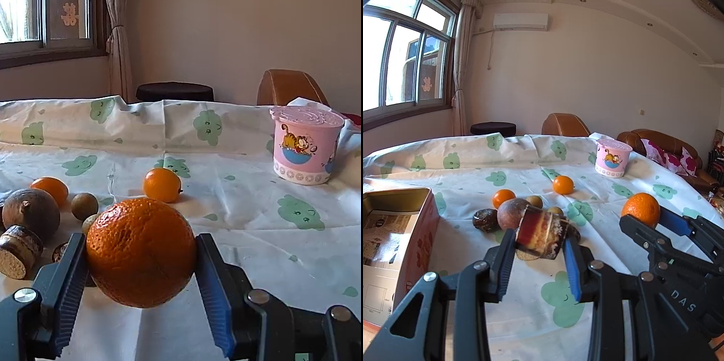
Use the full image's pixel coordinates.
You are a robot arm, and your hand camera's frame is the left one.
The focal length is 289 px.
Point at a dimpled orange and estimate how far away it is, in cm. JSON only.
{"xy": [141, 250], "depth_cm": 9.9}
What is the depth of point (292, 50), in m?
2.008
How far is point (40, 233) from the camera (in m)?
0.213
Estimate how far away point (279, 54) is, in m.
2.066
